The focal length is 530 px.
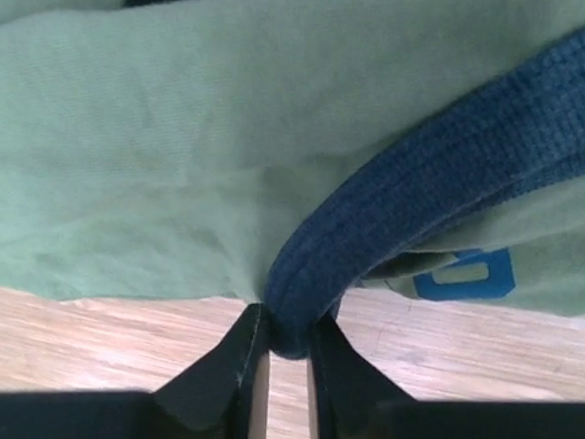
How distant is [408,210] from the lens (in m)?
0.112

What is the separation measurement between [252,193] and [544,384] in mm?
109

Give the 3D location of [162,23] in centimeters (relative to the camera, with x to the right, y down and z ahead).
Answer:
(-2.8, -4.2, 11.6)

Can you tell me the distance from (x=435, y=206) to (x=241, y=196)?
51mm

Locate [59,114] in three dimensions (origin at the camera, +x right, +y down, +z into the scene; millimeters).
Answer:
(-56, -25, 129)

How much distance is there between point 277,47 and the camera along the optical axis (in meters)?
0.111

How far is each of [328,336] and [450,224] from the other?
38 mm

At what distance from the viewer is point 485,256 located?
131 millimetres

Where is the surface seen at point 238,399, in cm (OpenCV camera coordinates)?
(-0.8, 2.8, 8.0)

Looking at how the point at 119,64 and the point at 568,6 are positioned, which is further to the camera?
the point at 119,64

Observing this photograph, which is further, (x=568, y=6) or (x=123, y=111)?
(x=123, y=111)

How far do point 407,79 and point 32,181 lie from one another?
0.102 metres

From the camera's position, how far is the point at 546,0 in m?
0.098

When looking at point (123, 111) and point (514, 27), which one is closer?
point (514, 27)

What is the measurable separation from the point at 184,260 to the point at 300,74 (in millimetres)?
76

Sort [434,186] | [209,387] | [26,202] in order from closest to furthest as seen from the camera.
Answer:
[209,387]
[434,186]
[26,202]

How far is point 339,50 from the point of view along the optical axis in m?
0.109

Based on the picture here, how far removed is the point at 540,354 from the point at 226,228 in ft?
0.334

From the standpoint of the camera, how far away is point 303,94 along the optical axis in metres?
0.114

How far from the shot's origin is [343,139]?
0.387 ft

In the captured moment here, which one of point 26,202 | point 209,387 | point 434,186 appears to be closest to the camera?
point 209,387

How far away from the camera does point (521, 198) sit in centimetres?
11.3

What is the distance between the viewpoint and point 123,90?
12.3cm
